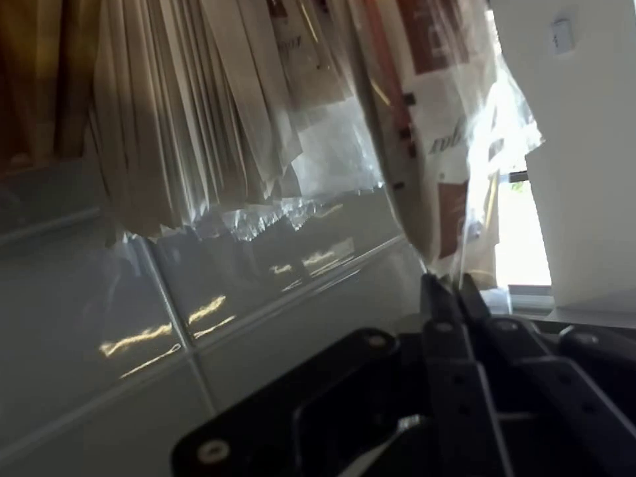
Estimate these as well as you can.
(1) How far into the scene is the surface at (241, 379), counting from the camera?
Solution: 340 mm
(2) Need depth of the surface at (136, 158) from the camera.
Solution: 210 mm
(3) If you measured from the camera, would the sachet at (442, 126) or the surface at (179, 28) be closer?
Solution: the sachet at (442, 126)
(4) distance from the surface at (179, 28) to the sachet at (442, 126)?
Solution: 119 mm
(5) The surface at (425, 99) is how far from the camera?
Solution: 123 mm
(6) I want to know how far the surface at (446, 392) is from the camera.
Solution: 91 mm
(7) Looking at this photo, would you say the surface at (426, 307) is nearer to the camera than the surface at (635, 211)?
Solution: yes
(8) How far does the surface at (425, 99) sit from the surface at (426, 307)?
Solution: 61 mm
